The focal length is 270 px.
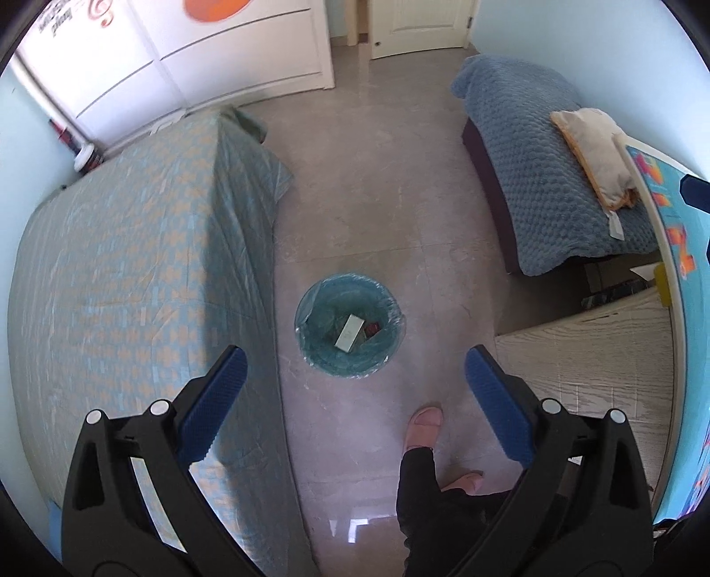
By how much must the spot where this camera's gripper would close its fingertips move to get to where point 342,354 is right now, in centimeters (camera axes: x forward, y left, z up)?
(64.4, 4.1, -18.9)

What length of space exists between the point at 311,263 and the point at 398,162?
0.550 m

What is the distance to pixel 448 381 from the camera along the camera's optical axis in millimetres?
828

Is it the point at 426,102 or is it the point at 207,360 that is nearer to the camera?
the point at 207,360

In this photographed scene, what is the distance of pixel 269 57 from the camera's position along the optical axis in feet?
3.180

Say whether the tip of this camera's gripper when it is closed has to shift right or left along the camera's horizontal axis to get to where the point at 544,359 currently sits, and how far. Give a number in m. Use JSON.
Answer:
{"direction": "right", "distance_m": 0.465}

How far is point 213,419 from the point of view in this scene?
0.076 metres

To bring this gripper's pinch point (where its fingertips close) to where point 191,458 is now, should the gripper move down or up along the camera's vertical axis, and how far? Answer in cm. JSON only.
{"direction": "down", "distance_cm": 1.9}

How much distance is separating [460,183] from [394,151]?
309 mm

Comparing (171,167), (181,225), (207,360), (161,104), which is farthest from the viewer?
(161,104)

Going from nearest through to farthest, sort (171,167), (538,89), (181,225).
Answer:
1. (181,225)
2. (171,167)
3. (538,89)

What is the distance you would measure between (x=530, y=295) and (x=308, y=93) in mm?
1428

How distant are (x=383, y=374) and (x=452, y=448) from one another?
1.226ft

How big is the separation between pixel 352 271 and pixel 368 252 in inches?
3.46

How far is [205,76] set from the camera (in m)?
0.963

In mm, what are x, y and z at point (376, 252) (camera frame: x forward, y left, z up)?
(950, -71, 88)

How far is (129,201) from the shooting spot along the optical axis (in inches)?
20.49

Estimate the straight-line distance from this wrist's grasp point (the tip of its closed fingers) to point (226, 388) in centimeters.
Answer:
6.4

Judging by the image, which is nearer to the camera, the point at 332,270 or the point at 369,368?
the point at 369,368

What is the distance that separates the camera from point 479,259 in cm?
93.3

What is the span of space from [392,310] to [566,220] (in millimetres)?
491

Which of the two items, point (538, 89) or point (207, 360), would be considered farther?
point (538, 89)

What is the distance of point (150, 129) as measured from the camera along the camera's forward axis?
1100 millimetres

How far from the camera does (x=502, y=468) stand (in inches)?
28.56

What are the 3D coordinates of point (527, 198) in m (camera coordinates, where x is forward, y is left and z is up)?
(0.653, -0.492, 0.228)

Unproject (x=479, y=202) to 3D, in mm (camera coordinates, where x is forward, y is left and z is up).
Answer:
(996, -494, 303)

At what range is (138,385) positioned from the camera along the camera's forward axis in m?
0.393
